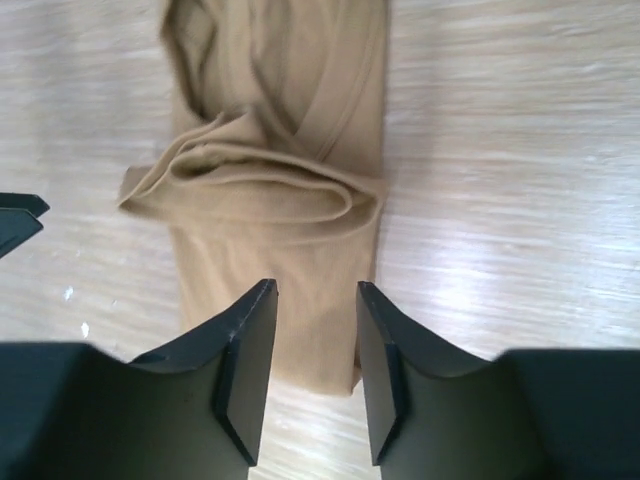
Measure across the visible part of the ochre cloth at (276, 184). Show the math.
Physical span: about 13.7 cm
Edges: (154, 166), (383, 201)
Apparent span = sqrt((383 - 154)^2 + (201 - 166)^2) = 232 px
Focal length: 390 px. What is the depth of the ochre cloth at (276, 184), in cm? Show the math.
Distance = focal length * physical span / apparent span = 390 * 13.7 / 232 = 23.0 cm
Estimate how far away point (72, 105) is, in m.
0.320
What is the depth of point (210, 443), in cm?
6.9
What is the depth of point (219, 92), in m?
0.260
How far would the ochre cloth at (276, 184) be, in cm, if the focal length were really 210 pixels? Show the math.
Distance = focal length * physical span / apparent span = 210 * 13.7 / 232 = 12.4 cm
